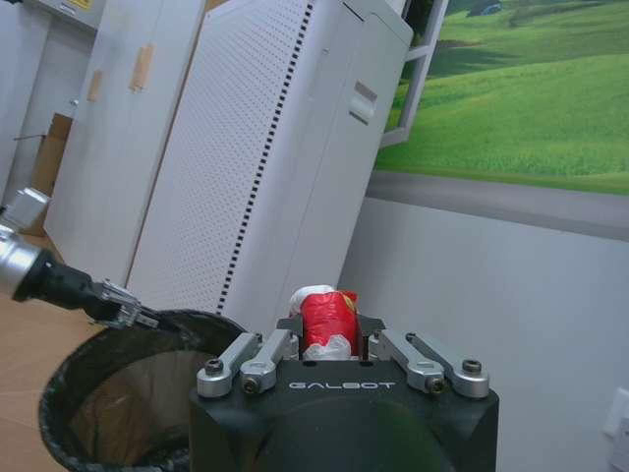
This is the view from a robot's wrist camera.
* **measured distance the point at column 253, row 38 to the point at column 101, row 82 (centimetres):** 138
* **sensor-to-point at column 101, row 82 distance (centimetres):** 186
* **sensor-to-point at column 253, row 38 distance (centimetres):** 85
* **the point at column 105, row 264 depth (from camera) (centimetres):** 127
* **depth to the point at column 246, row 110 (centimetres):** 81
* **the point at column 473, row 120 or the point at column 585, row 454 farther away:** point at column 473, row 120
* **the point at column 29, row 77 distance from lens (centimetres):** 253
